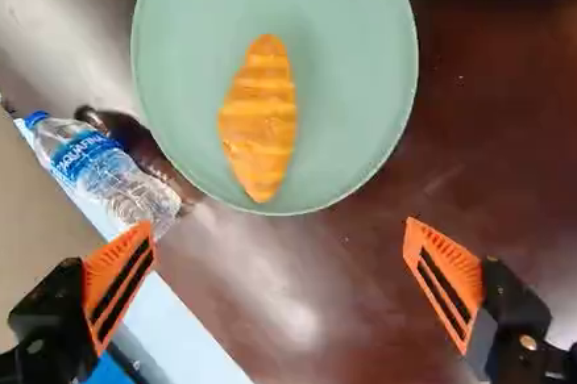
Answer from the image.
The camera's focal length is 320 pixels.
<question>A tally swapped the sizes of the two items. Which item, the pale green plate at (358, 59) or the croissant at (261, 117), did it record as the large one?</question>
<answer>the croissant</answer>
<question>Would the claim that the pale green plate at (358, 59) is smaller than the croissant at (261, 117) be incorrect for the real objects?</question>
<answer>yes</answer>
